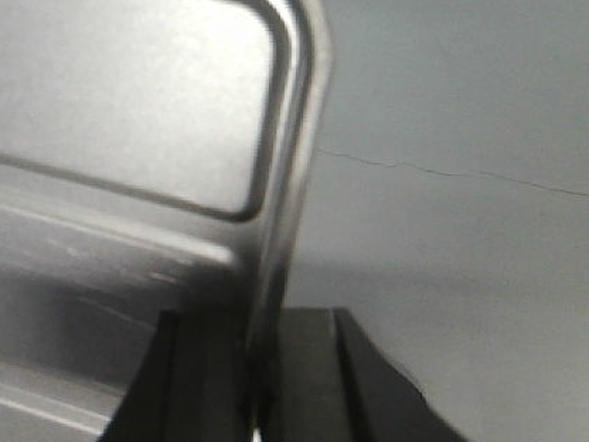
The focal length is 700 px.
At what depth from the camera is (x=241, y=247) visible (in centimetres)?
12.2

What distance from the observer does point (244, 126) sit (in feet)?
0.386

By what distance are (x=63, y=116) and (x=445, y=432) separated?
3.42 inches

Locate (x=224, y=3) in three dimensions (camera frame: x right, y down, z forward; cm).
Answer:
(-1.2, -3.6, 11.2)

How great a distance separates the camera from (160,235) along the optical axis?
129 millimetres

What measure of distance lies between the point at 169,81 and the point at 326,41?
0.093 feet

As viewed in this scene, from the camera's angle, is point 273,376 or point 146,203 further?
point 146,203

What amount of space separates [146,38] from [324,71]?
0.032 metres

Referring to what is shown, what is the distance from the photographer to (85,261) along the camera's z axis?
0.458 ft

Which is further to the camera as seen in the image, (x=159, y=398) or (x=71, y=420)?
(x=71, y=420)

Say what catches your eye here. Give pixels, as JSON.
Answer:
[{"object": "thin crack", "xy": [467, 173]}]

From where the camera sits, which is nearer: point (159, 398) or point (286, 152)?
point (159, 398)

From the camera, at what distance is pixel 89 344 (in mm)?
142

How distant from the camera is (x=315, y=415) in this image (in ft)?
0.299

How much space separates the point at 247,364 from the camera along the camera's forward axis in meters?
0.105

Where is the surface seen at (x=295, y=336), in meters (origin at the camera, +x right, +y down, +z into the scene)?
(0.000, 0.017, 0.105)

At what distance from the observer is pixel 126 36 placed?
4.77 inches
